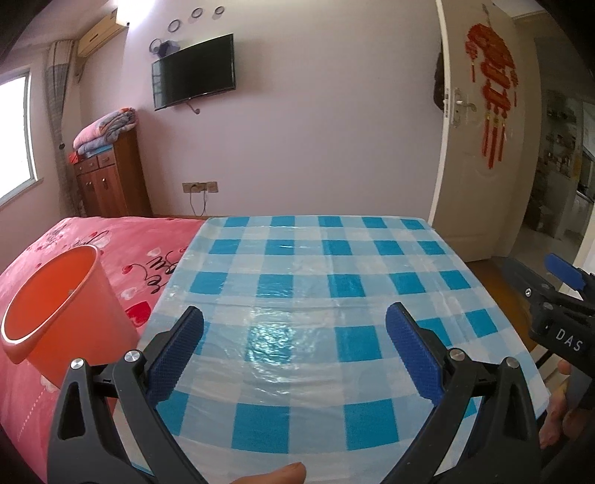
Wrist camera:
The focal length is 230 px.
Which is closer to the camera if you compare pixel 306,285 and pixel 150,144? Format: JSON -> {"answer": "pixel 306,285"}
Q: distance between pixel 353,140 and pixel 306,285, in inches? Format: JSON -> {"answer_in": 50}
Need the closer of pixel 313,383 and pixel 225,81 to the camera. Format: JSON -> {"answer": "pixel 313,383"}
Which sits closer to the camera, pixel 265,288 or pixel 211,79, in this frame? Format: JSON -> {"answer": "pixel 265,288"}
